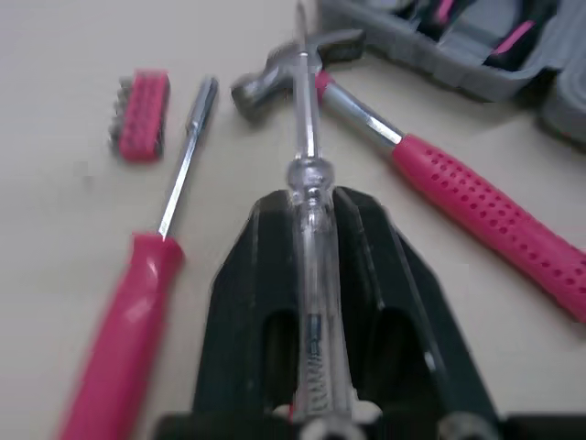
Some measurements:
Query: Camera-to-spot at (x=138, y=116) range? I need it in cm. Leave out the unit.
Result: 19.0
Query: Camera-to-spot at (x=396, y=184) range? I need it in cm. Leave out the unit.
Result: 18.0
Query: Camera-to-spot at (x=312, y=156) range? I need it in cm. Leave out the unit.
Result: 10.7
